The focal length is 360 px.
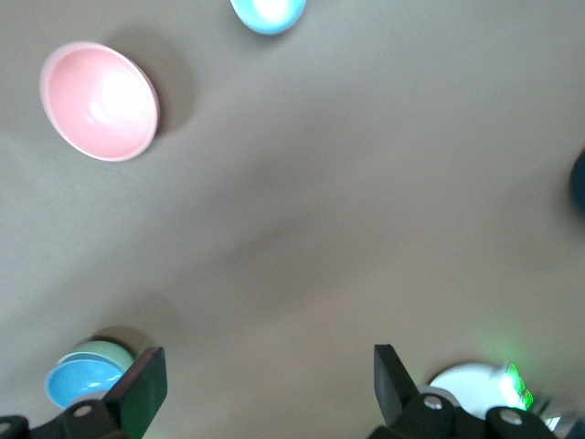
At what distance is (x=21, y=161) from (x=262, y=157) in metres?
0.35

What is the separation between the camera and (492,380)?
2.063 ft

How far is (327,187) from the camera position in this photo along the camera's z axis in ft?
1.67

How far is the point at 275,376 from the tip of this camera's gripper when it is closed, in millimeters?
571

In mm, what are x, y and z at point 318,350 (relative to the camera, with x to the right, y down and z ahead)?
(44, 238, 647)

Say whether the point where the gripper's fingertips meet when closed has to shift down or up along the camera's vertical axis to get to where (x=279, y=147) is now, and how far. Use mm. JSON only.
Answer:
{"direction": "up", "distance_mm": 160}

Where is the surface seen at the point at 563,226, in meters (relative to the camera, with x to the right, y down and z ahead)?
(0.399, 0.008, 0.520)

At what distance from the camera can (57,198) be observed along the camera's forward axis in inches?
21.03

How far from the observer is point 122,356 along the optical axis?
0.62m

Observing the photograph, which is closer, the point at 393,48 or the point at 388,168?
the point at 393,48

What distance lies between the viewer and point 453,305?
0.59m

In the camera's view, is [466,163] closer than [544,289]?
Yes

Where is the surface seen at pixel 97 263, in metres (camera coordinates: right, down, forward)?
(-0.328, 0.071, 0.584)

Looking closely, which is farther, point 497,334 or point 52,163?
point 497,334

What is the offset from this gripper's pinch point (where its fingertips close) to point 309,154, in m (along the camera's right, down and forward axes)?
(0.031, -0.152, 0.324)

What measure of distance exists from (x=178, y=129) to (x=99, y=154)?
106mm

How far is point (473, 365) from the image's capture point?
645mm

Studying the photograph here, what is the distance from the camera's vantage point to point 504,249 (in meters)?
0.54

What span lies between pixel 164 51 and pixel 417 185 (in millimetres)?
377

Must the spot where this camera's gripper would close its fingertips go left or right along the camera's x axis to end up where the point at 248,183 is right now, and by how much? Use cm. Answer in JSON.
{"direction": "left", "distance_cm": 5.6}

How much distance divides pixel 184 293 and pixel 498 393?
0.57 meters

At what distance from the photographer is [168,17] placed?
422 mm

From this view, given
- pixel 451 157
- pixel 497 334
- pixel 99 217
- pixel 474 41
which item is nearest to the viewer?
pixel 474 41

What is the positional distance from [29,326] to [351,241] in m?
0.61

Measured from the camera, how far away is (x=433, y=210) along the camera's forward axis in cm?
51.7

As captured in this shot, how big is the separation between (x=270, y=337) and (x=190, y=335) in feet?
0.48

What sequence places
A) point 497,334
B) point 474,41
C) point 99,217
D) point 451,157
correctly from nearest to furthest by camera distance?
point 474,41 < point 451,157 < point 99,217 < point 497,334
